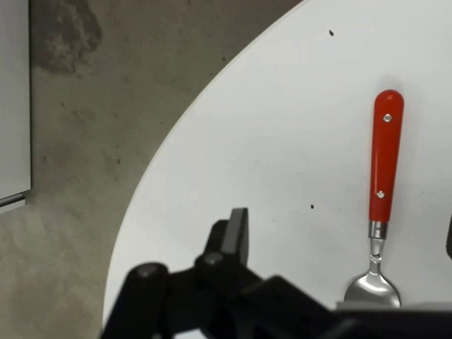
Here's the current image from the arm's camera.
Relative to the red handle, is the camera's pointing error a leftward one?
Yes.

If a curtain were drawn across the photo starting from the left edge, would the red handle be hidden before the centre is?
No.

